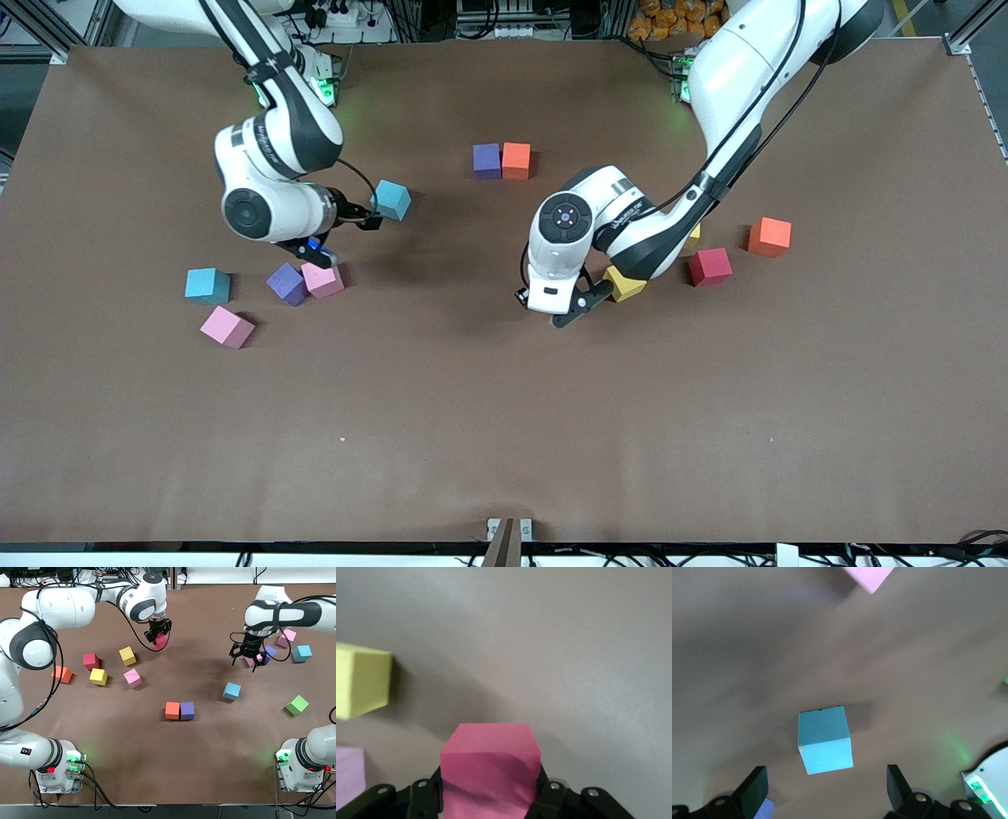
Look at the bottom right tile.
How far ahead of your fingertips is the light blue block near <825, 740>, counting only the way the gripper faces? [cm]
Approx. 7.1 centimetres
